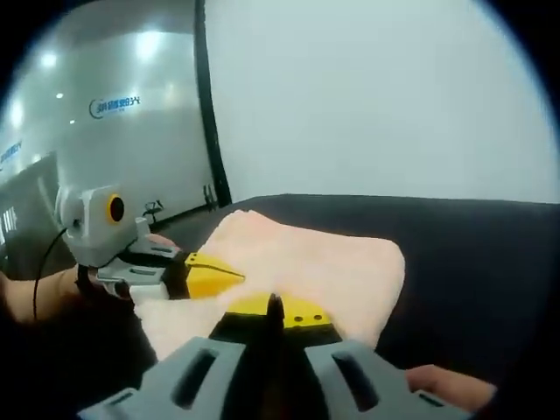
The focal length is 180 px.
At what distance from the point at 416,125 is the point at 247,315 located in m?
0.442

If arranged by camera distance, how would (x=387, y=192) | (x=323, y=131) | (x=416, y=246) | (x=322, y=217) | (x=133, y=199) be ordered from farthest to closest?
(x=133, y=199), (x=323, y=131), (x=387, y=192), (x=322, y=217), (x=416, y=246)

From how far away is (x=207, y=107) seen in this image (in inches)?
27.30

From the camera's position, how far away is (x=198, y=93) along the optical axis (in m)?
0.664

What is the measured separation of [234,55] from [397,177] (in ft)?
2.440

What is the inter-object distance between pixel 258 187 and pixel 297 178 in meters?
0.193

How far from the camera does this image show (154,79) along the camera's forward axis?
0.504 metres

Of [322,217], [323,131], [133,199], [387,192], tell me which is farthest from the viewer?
[133,199]

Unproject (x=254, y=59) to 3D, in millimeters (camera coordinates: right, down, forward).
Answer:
(-93, -538, 495)

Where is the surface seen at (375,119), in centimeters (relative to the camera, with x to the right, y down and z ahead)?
(22.2, -21.0, 34.9)

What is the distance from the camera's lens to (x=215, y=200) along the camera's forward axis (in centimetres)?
80.3

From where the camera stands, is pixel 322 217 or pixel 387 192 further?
pixel 387 192

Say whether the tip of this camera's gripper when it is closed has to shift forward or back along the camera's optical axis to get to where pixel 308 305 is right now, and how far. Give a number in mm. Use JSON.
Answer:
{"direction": "back", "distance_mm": 35}

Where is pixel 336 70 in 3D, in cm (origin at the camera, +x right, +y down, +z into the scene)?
(14.4, -35.6, 35.5)

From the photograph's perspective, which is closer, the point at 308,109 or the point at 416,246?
the point at 416,246

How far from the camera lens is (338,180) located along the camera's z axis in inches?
18.78

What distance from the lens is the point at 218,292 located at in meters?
0.129

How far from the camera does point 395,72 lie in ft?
0.858

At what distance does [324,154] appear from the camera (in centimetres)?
47.8

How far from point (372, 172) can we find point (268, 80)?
0.436 meters

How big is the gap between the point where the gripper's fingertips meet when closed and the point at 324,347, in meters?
0.072

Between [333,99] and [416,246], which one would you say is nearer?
[416,246]

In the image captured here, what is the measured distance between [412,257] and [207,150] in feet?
2.678

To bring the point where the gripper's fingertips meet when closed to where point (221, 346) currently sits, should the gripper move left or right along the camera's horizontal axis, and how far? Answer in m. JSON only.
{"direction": "left", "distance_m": 0.034}

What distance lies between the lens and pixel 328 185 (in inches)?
19.77

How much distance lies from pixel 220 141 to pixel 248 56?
40.3 centimetres

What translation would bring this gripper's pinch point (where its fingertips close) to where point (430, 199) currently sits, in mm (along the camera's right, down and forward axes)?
(306, -78, 164)
